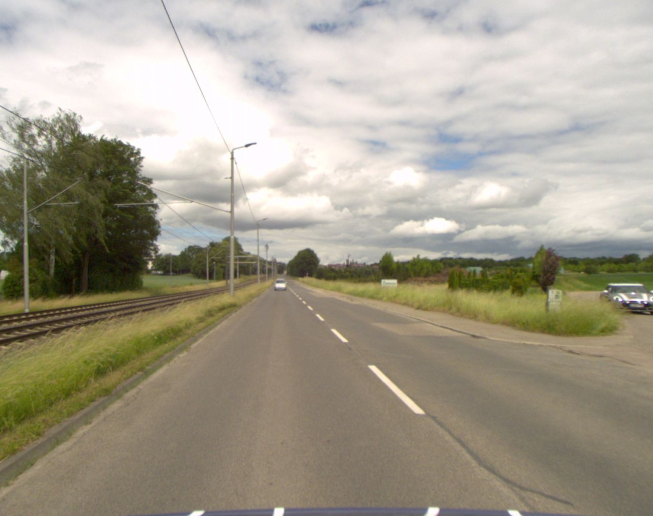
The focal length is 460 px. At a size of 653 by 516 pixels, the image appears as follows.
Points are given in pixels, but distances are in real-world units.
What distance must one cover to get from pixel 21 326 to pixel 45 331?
73.9 inches

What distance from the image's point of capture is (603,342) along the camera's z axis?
12844mm

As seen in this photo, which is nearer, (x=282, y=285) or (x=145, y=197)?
(x=145, y=197)

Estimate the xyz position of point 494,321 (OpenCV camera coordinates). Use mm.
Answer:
(5479, 2169, 15903)

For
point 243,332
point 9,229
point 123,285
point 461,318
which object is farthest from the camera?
point 123,285

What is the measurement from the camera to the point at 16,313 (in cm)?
2306

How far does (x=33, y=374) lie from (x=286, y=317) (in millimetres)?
12963

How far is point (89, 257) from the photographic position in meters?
46.6

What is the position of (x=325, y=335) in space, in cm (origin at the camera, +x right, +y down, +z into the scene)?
(-10, 221, 1296)

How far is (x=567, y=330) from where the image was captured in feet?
42.9

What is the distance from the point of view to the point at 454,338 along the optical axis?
42.7 ft

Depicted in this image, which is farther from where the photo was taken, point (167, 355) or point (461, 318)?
point (461, 318)

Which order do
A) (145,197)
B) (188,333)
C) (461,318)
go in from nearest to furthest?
(188,333) → (461,318) → (145,197)

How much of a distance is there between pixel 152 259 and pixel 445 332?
40.8 m

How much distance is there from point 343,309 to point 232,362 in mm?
15031

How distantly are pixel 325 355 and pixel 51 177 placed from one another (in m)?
34.5

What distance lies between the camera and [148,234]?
46.3 m

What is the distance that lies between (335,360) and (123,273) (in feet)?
171

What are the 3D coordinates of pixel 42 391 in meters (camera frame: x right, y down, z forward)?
(-3.54, 1.65, 5.24)

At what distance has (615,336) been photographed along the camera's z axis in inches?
546

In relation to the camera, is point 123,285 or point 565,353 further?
point 123,285

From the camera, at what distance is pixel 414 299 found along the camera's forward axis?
85.7 ft

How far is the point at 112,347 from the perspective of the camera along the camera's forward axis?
22.5 ft
